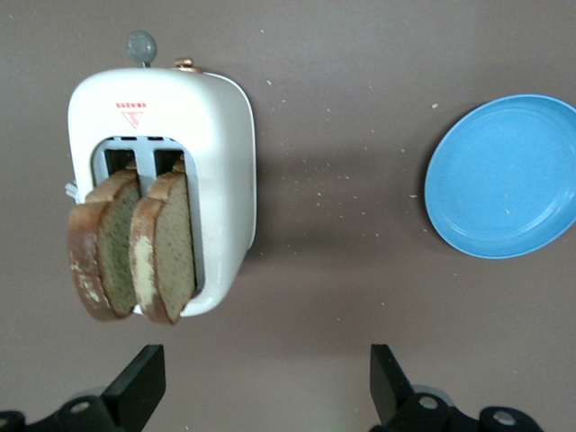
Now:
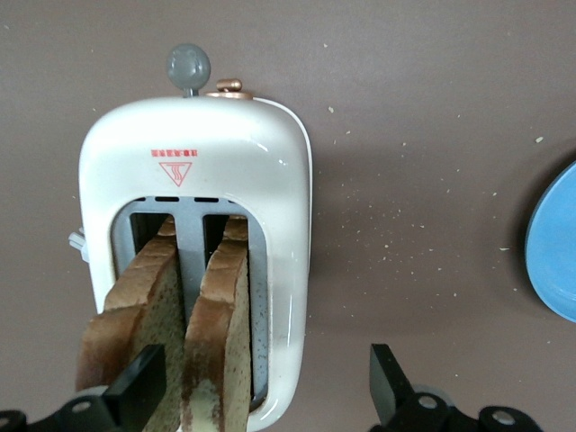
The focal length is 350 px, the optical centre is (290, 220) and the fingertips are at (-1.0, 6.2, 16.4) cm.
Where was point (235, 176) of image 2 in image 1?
[173, 121]
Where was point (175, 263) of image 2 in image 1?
[136, 185]
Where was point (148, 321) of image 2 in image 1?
[113, 213]
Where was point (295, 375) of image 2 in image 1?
[229, 275]
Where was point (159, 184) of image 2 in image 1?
[122, 127]
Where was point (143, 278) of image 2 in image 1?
[111, 187]
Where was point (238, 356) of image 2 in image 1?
[174, 239]
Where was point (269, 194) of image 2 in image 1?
[197, 134]
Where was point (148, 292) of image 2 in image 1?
[114, 194]
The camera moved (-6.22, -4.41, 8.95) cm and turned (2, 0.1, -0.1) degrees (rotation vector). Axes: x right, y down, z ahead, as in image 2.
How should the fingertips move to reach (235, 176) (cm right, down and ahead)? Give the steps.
Same point in image 1: (173, 121)
Lens distortion: small
Without the rotation = (173, 121) rotated by (-2, -0.1, 0.1) degrees = (174, 134)
Shift in x = 174 - 235 = -61 px
Pixels from centre = 174 - 290 = -116 px
Depth = (focal length * move right - pixels from centre * move ahead) / shift = (350 * (-6.22) - (-116) * 8.95) / (-61) = (-2177 - (-1038.2)) / (-61) = -1138.8 / (-61) = 18.7 cm
Right of the camera = (x - centre x) * depth / focal length = (235 - 290) * 18.7 / 350 = -2.9 cm
Down from the camera = (y - centre y) * depth / focal length = (176 - 220) * 18.7 / 350 = -2.4 cm
Offset = (right, down, depth) - fingertips = (-2.9, -2.4, 18.7) - (-1.0, 6.2, 16.4) = (-1.9, -8.6, 2.3) cm
Would closing now pinch that exact spot? no
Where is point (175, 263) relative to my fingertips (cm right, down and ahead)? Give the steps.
Same point in image 1: (136, 185)
Lens distortion: small
Without the rotation = (136, 185) rotated by (-2, -0.1, 0.1) degrees = (136, 197)
Shift in y = 197 - 263 = -66 px
Pixels from centre = 197 - 220 = -23 px
Depth = (focal length * move down - pixels from centre * move ahead) / shift = (350 * (-4.41) - (-23) * 8.95) / (-66) = (-1543.5 - (-205.85)) / (-66) = -1337.65 / (-66) = 20.3 cm
Right of the camera = (x - centre x) * depth / focal length = (175 - 290) * 20.3 / 350 = -6.7 cm
Down from the camera = (y - centre y) * depth / focal length = (263 - 220) * 20.3 / 350 = 2.5 cm
Offset = (right, down, depth) - fingertips = (-6.7, 2.5, 20.3) - (-1.0, 6.2, 16.4) = (-5.7, -3.7, 3.9) cm
Would closing now pinch that exact spot? no
